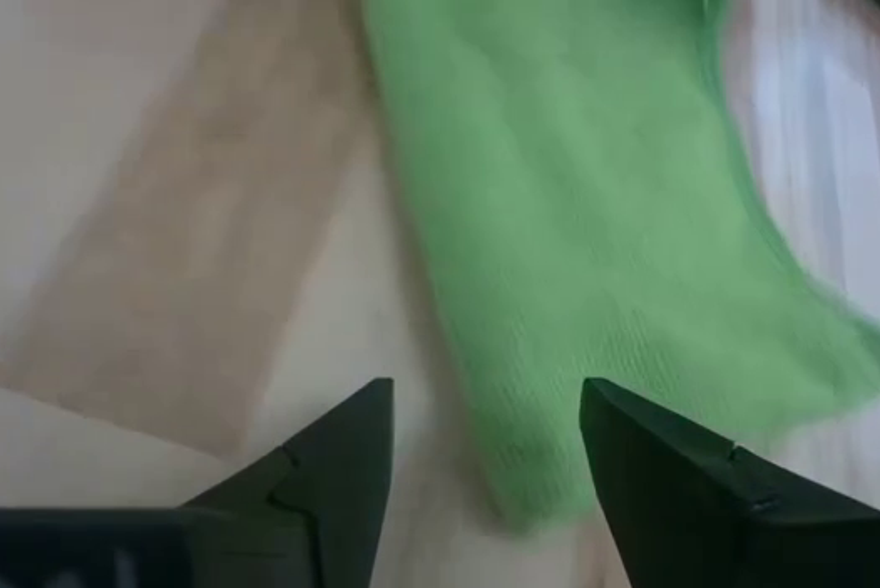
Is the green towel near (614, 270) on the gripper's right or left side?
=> right
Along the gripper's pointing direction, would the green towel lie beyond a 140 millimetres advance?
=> no
